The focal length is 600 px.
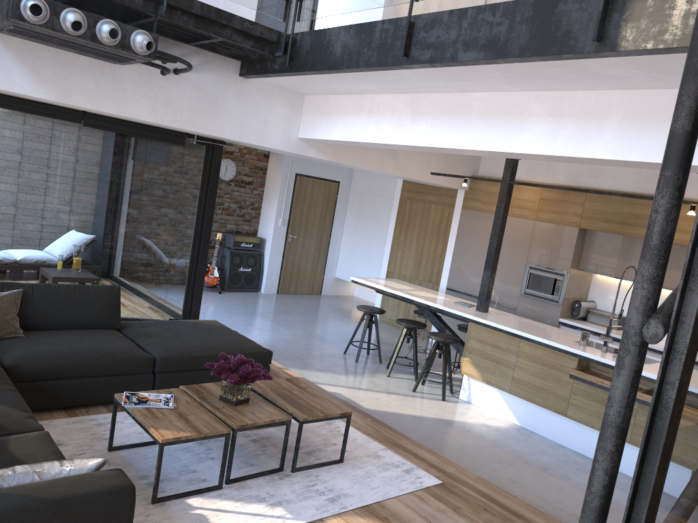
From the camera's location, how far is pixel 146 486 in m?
3.22

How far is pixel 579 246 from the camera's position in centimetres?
736

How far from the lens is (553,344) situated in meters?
5.52

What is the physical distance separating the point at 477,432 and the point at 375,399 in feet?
3.34

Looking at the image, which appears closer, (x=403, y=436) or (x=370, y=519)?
(x=370, y=519)

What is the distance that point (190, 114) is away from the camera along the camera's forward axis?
5646mm

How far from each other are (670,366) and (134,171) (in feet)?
20.5

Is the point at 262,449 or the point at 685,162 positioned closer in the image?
the point at 685,162

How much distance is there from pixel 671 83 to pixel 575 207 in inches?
153

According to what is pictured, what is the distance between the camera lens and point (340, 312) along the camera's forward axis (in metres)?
9.94

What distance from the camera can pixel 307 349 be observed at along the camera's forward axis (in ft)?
23.9

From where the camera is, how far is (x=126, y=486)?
212 cm

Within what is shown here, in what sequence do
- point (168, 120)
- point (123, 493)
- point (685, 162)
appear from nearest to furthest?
point (685, 162), point (123, 493), point (168, 120)

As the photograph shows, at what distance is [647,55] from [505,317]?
3.78m

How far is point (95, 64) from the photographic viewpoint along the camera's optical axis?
5018mm

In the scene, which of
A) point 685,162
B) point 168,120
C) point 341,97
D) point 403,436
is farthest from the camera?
point 341,97

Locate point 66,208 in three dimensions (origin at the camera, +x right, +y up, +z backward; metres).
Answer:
(-2.80, 0.62, -6.00)

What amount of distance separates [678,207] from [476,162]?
26.9ft

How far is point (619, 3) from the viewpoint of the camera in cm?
310

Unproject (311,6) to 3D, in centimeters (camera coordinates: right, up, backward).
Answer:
(-32, 221, -504)

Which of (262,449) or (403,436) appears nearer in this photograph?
(262,449)

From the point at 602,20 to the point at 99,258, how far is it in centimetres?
508

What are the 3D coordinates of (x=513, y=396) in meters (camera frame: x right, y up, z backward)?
(1.61, -1.23, -5.92)
